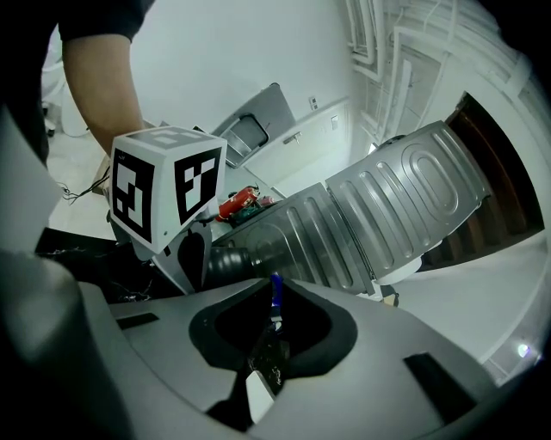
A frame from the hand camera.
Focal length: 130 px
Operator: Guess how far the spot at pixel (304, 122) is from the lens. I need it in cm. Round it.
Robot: It's 179 centimetres away.
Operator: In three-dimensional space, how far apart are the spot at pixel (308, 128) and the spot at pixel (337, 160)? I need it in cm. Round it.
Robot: Looks like 147 centimetres.
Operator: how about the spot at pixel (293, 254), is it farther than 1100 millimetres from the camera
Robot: no
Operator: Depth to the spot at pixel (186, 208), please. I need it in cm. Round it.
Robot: Its depth is about 8 centimetres.
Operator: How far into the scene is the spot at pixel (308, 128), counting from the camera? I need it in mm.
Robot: It's roughly 1928 millimetres from the lens.
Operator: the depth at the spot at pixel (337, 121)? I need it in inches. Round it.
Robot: Maybe 76 inches.
